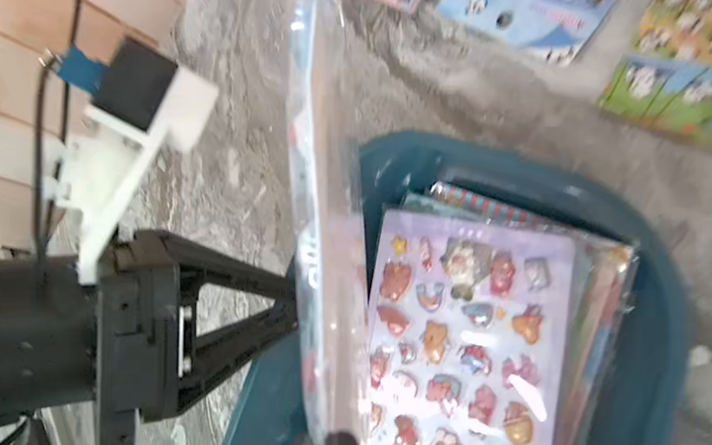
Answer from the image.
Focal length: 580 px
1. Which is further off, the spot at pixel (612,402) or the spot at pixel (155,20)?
That's the spot at pixel (155,20).
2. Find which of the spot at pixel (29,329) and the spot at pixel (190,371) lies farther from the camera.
Probably the spot at pixel (190,371).
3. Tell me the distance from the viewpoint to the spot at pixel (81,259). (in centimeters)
Roughly 22.1 centimeters.
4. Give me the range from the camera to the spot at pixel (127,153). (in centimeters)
Its depth is about 23.4 centimeters.
